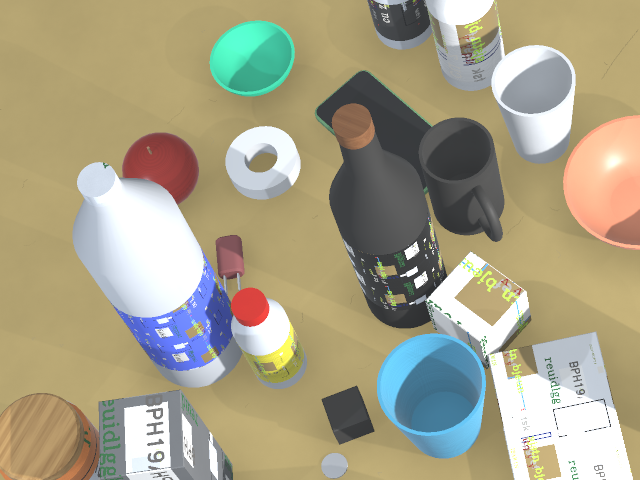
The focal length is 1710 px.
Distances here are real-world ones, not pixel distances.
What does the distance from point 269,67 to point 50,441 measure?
47.5 centimetres

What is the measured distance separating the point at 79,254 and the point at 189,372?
0.674 feet

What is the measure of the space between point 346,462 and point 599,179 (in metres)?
0.344

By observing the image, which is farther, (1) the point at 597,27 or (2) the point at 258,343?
(1) the point at 597,27

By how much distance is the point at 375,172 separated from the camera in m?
1.320

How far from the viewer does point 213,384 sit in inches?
60.38

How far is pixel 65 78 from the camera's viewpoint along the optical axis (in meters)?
1.716

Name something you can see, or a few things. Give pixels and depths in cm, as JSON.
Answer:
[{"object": "bottle", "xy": [384, 223], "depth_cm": 135.3}, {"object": "box", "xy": [479, 307], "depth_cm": 145.1}]

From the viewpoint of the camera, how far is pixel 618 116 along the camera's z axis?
158.0 centimetres

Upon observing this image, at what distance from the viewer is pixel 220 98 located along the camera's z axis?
167.0 centimetres

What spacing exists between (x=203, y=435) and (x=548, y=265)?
35.3 centimetres

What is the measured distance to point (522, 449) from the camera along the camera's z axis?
142.3cm

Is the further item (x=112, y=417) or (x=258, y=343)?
(x=258, y=343)

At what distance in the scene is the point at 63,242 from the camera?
5.347ft

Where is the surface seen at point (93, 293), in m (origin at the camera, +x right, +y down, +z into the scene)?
(-0.212, 0.050, 1.599)

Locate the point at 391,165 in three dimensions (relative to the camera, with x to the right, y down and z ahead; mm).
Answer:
(56, -58, 1336)

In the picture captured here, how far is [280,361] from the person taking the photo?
147.1cm

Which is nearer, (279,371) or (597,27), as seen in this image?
(279,371)
